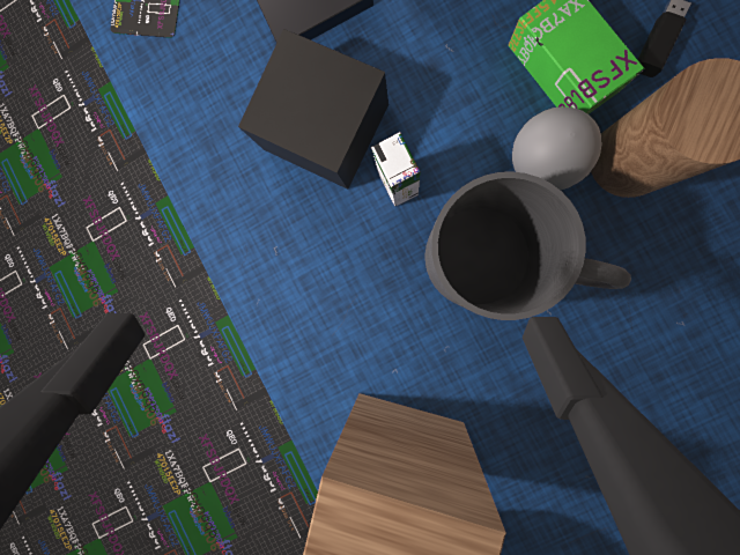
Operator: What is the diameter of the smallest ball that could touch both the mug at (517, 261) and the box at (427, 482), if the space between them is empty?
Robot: 8 centimeters
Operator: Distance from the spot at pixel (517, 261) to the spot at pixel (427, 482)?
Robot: 15 centimeters
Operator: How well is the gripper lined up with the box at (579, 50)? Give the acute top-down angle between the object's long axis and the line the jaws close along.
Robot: 54 degrees
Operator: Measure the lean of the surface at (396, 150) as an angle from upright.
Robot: 90 degrees
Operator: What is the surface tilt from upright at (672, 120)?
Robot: 90 degrees
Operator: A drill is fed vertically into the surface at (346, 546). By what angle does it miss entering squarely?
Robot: 0 degrees
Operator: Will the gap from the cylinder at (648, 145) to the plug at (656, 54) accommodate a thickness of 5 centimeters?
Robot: No
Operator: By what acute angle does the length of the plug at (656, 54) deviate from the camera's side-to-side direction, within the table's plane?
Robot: 65 degrees
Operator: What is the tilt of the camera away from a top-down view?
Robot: 6 degrees
